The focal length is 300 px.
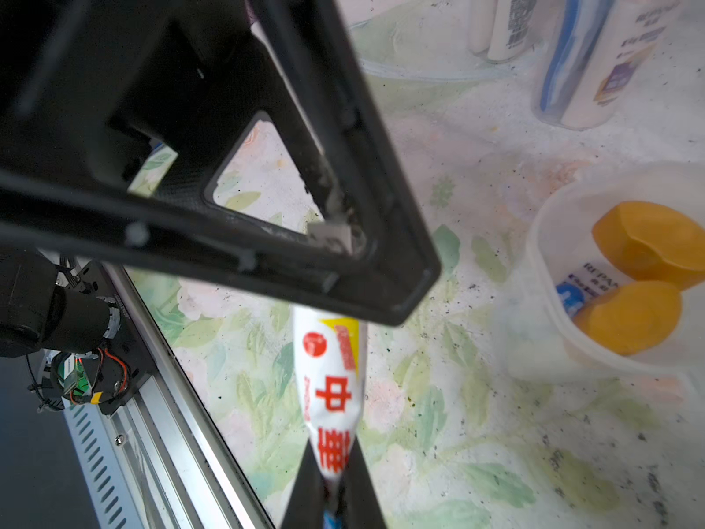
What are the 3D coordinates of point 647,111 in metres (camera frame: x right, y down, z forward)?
(0.259, -0.125, 0.289)

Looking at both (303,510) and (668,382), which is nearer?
(303,510)

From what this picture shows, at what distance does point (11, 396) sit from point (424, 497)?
18.90 inches

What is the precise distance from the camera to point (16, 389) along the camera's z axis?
0.325m

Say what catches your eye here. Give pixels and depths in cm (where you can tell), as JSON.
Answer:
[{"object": "toothpaste tube", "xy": [329, 389], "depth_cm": 7.1}, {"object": "open cup", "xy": [551, 256]}]

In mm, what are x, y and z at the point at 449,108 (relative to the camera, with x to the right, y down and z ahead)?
(103, -156, 337)

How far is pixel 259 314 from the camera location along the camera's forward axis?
300mm

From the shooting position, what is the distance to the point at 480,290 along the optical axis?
0.859ft

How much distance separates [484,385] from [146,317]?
0.358 metres

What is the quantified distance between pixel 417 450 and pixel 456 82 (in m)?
0.349

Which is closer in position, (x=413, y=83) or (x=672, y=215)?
(x=672, y=215)

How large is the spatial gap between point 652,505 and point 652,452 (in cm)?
2.9

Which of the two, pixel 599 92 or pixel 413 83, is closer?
pixel 599 92

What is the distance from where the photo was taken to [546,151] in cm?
29.5

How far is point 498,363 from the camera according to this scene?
24.0cm

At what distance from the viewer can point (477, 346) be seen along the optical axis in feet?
0.809

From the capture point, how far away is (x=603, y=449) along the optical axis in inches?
8.23

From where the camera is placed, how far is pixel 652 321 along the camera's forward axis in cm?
12.4
